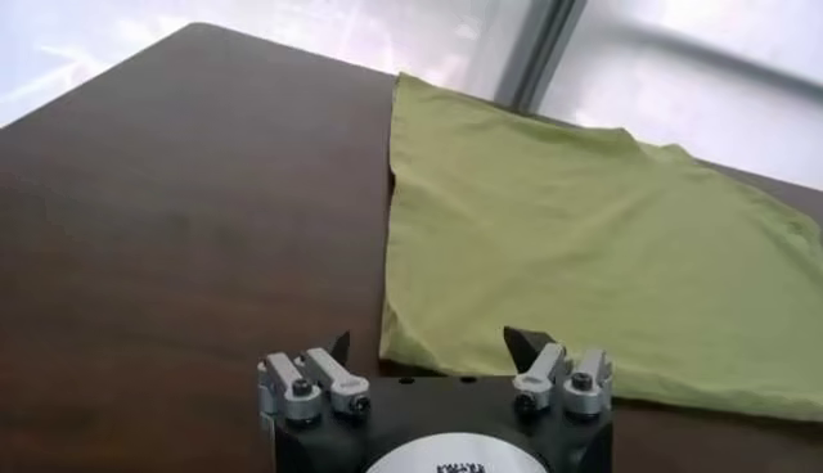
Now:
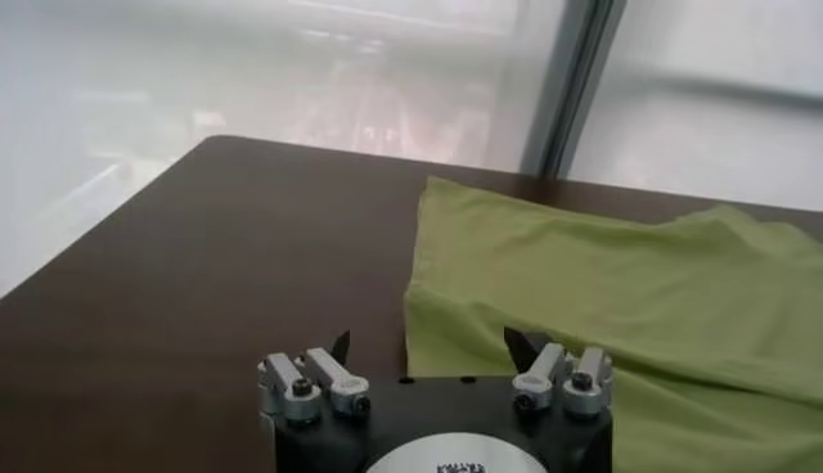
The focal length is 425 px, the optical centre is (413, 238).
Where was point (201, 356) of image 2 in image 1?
[193, 194]
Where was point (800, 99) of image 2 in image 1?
[755, 64]
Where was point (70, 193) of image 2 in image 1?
[40, 65]
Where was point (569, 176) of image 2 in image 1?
[538, 111]
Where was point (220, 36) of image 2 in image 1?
out of view
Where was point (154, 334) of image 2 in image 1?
[152, 173]
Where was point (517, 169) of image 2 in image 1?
[492, 97]
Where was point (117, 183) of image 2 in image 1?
[92, 61]
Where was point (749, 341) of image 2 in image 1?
[654, 246]
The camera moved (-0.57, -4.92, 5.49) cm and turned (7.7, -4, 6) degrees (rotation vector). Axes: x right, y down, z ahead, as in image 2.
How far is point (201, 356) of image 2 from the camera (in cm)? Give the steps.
Same point in image 1: (193, 194)
Lens distortion: small
Corrected for the turn = (193, 194) rotated by (-7.7, 4, -6) degrees = (229, 273)
Disparity in y = 273 - 356 = -83 px
Pixels from centre = 273 - 238 = 35 px
Depth = (focal length * move down - pixels from centre * move ahead) / disparity = (425 * (-4.92) - 35 * 5.49) / (-83) = (-2091 - 192.15) / (-83) = -2283.15 / (-83) = 27.5 cm
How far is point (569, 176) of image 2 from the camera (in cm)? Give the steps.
Same point in image 1: (538, 111)
Lens distortion: small
Corrected for the turn = (538, 111) rotated by (-7.7, 4, -6) degrees = (555, 155)
Disparity in y = 155 - 176 = -21 px
Pixels from centre = 155 - 238 = -83 px
Depth = (focal length * move down - pixels from centre * move ahead) / disparity = (425 * (-4.92) - (-83) * 5.49) / (-21) = (-2091 - (-455.67)) / (-21) = -1635.33 / (-21) = 77.9 cm
